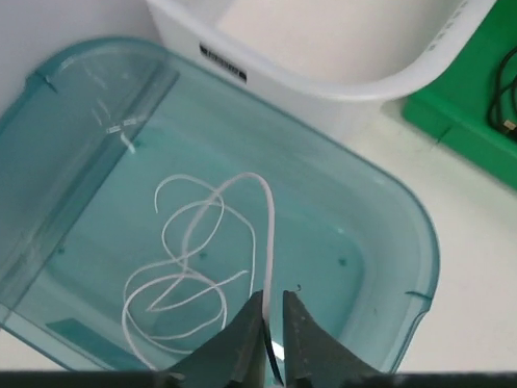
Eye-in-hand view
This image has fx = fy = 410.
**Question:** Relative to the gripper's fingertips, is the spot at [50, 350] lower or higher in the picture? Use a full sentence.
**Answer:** The spot at [50, 350] is lower in the picture.

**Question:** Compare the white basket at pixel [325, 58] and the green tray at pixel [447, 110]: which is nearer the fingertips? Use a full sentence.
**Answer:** In the comparison of the white basket and the green tray, the gripper's nearest is the green tray.

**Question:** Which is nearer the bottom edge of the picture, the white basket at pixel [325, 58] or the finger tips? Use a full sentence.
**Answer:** The finger tips are closer to the bottom edge than the white basket at pixel [325, 58].

